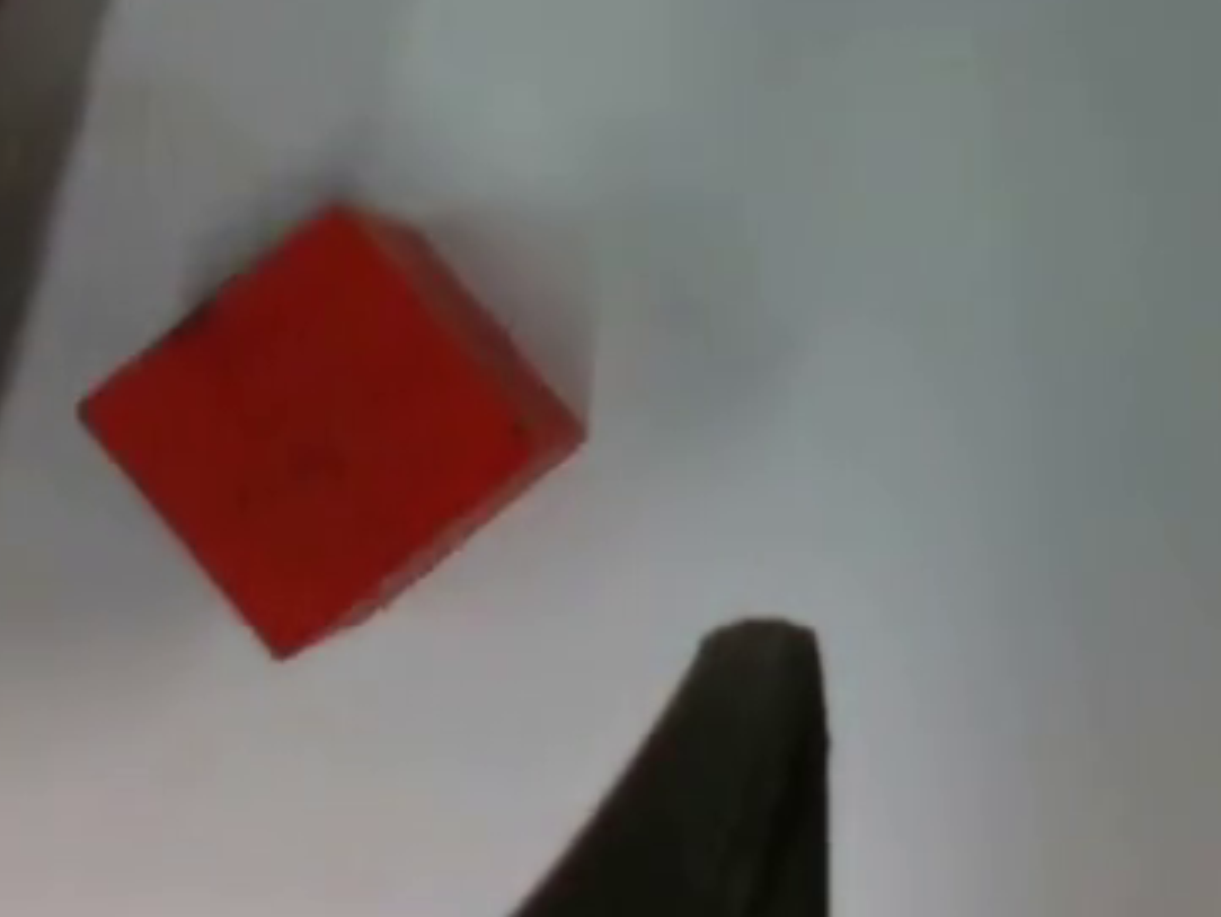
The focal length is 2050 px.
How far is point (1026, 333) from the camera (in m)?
0.35
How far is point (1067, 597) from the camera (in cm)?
34.4
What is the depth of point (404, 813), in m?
0.34
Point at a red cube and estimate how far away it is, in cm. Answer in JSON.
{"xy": [336, 417], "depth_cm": 29.7}
